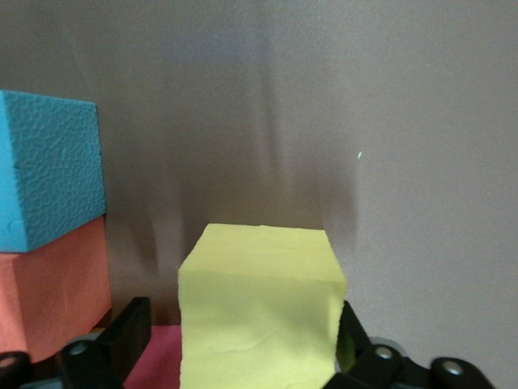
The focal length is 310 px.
shift to point the gripper at the light blue block seen at <48, 170> (centimetres): left: 8, then up: 8
